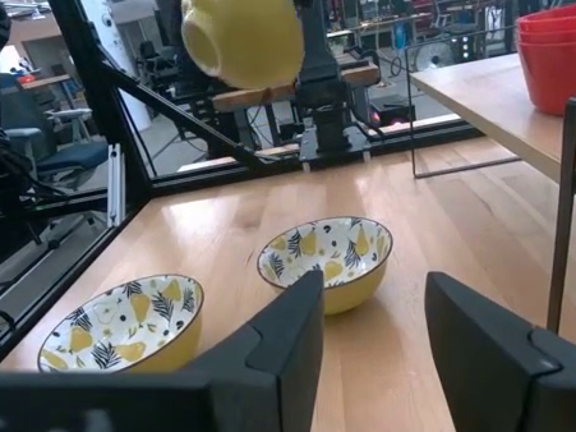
**Would the hand remain short of the bowl at (133,331) following a 0.38 meters forward move along its axis? Reply YES or NO.**
NO

**Relative to the gripper, how far over to the left or right is the bowl at (133,331) (metres)?**
left by 0.19 meters

**Compute the up-down displacement of the bowl at (133,331) from the gripper's pointing axis in the end effector's frame. Measure in metres.**
down by 0.16 meters

